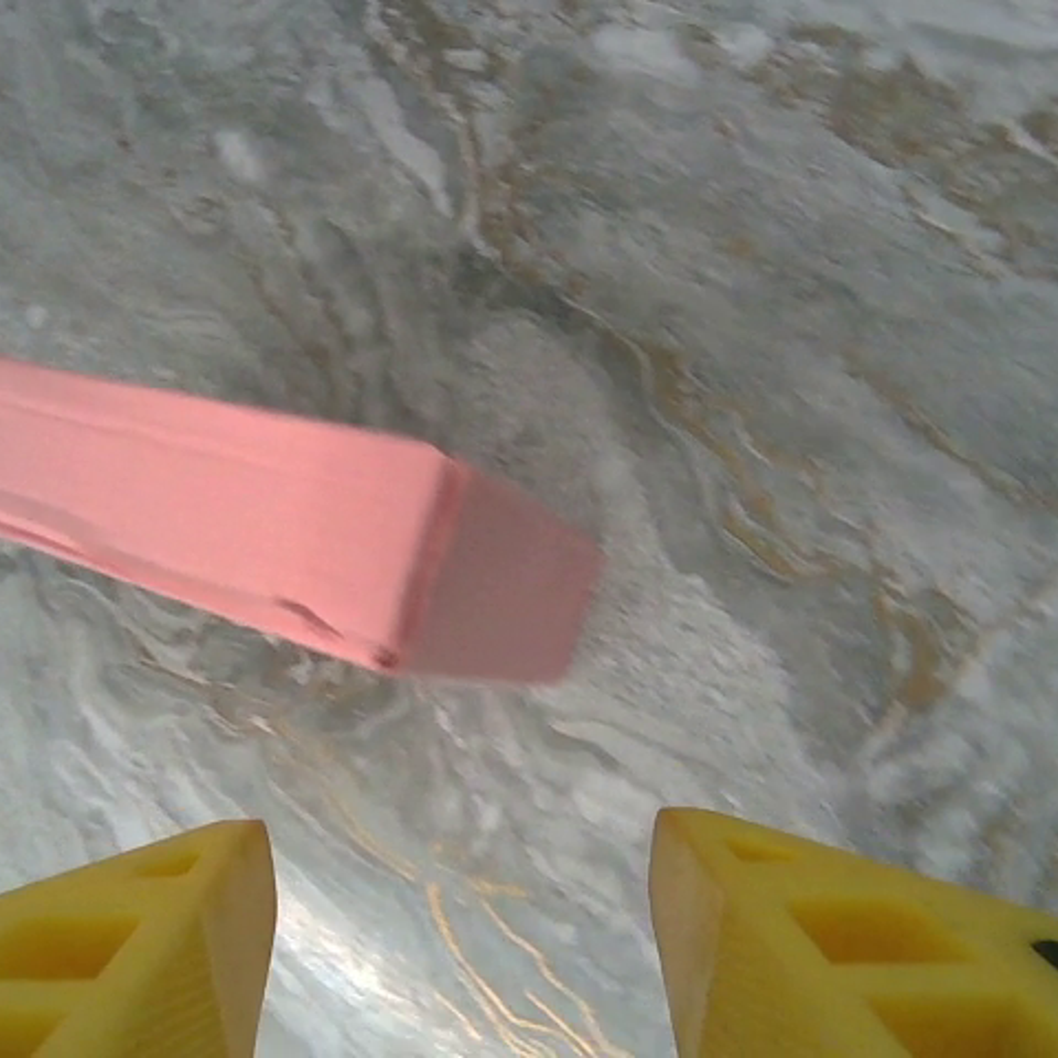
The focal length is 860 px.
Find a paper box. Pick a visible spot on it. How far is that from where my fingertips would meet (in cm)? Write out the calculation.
Where the fingertips would meet: pixel (462, 855), depth ≈ 9.3 cm
Paper box: pixel (230, 519), depth ≈ 17.5 cm
Ahead = object depth - fingertip depth = 17.5 - 9.3 = 8.2 cm
Right of the fingertips ≈ -4.6 cm
Down from the fingertips ≈ -3.8 cm
Total distance = √(ahead² + right² + down²) = √(8.2² + (-4.6)² + (-3.8)²) = 10.1 cm
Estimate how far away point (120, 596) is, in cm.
32.1
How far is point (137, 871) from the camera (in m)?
0.079
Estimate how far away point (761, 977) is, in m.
0.064
